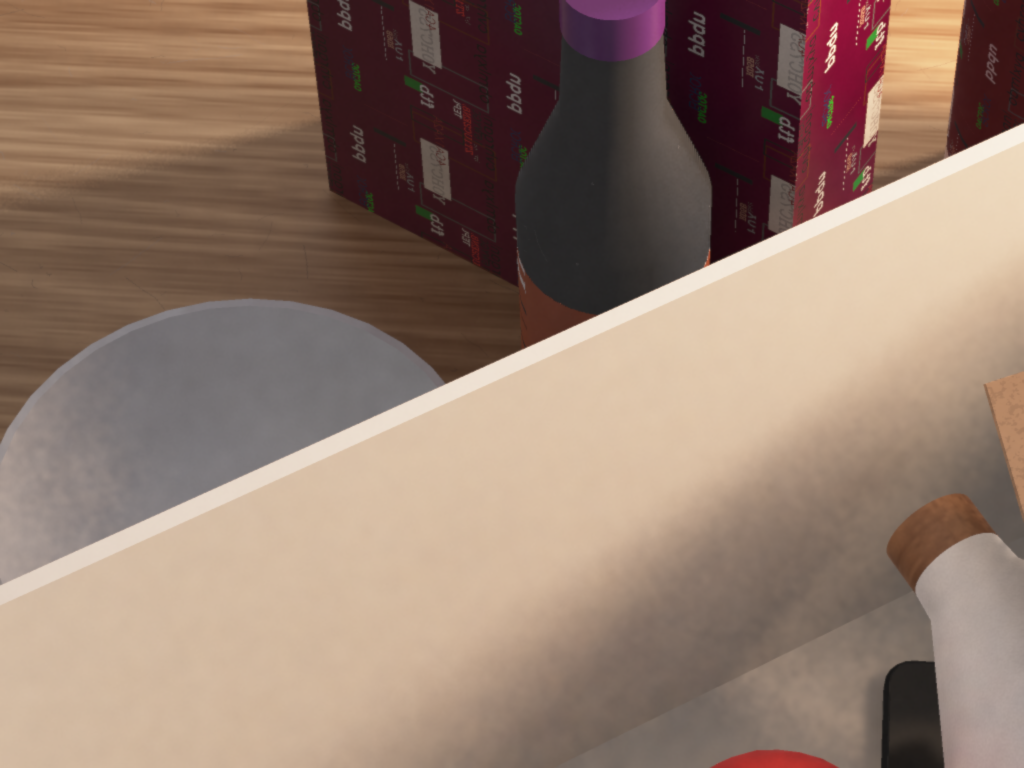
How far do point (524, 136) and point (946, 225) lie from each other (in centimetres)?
20.9

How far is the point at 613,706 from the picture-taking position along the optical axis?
0.962 metres

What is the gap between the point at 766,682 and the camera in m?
0.989

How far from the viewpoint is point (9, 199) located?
1121mm

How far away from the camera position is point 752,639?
976mm

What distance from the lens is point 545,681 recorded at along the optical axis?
92.8 centimetres

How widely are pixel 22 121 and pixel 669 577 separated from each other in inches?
14.04

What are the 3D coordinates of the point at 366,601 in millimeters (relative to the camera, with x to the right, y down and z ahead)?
(-40, 60, 843)

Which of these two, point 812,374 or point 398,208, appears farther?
point 398,208

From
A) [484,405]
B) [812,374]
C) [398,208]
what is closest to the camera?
[484,405]

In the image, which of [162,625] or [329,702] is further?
[329,702]

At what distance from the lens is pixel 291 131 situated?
3.728ft

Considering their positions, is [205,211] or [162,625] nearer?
[162,625]

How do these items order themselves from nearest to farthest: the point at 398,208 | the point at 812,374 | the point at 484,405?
the point at 484,405, the point at 812,374, the point at 398,208

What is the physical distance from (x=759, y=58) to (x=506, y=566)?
0.173 m

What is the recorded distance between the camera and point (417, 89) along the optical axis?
3.398ft

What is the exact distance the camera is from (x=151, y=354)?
1.033 metres

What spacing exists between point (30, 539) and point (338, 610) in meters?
0.195

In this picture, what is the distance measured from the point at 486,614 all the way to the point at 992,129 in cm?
26.4

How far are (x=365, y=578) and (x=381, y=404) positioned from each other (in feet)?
0.659

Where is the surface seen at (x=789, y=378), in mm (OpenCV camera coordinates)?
(78, -2, 867)

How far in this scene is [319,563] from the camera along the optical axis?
817mm

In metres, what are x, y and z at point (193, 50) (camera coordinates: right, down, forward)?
(-0.120, -0.126, 1.161)
